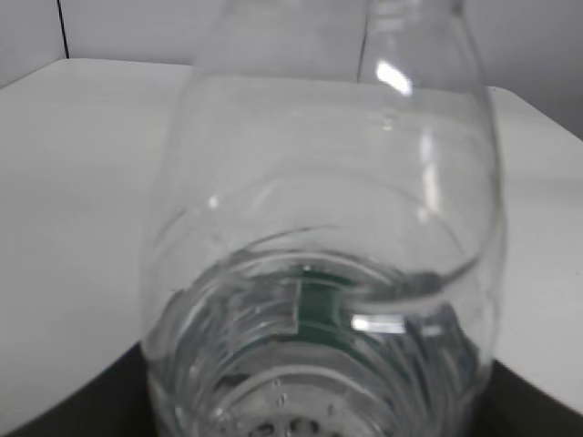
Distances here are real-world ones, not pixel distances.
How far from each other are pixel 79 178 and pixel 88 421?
0.296m

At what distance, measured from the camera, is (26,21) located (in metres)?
0.514

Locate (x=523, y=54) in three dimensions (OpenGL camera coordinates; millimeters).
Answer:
(305, 197, -596)

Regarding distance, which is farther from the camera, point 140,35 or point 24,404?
point 140,35

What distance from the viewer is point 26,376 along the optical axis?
0.187 metres

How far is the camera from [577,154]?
1.410 feet

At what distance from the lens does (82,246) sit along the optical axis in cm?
26.5

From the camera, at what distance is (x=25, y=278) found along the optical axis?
0.238 metres

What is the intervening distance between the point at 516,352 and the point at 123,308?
0.630 feet

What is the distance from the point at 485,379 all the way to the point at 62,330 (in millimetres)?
193

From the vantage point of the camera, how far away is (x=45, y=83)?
507 millimetres

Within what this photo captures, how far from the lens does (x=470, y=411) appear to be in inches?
3.12

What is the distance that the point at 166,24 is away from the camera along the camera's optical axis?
593 millimetres

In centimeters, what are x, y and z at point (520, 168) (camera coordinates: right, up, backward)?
(20.0, 3.0, -39.5)

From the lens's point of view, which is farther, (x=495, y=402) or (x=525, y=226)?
(x=525, y=226)

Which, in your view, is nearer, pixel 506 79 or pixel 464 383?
pixel 464 383

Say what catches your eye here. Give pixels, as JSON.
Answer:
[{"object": "bottle", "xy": [319, 273]}]

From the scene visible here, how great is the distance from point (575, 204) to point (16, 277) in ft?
1.244
